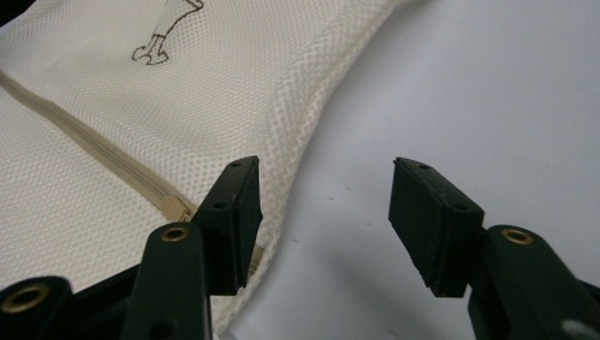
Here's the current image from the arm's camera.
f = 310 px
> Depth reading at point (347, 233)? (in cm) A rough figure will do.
It's roughly 14 cm from the lens.
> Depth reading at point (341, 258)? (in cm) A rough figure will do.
It's roughly 14 cm from the lens.
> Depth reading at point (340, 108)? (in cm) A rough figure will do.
It's roughly 18 cm from the lens.
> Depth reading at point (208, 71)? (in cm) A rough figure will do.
It's roughly 21 cm from the lens.
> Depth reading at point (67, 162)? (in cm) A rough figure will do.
It's roughly 20 cm from the lens.
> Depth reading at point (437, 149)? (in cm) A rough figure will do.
It's roughly 16 cm from the lens.
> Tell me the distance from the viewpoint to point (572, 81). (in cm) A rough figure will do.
Close to 16 cm.
